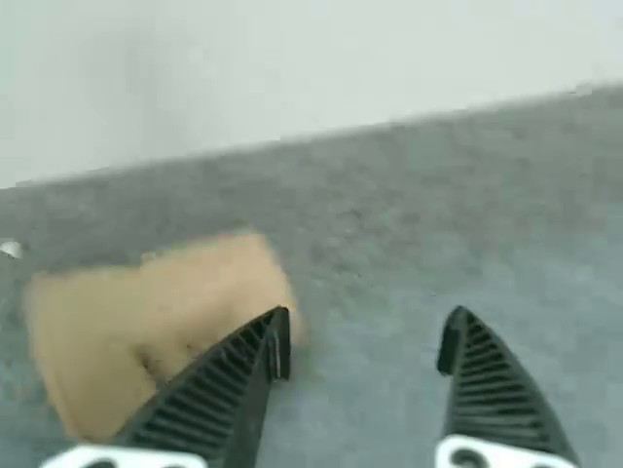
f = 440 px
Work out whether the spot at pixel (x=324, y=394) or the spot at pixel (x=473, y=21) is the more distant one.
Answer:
The spot at pixel (x=473, y=21) is more distant.
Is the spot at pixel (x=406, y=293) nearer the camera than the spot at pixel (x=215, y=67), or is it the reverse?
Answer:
The spot at pixel (x=406, y=293) is nearer.
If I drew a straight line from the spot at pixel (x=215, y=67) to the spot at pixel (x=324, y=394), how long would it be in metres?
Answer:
That's roughly 0.195 meters.
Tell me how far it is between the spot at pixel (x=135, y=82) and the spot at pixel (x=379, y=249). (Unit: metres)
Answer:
roughly 0.176 meters
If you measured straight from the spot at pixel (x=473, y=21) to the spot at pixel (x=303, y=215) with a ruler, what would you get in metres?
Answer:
My estimate is 0.159 meters.
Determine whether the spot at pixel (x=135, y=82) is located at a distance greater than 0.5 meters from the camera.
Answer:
no
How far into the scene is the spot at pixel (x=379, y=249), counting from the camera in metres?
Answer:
Estimated at 0.245 meters.
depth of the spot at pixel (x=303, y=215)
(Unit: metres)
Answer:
Somewhere near 0.264 meters.
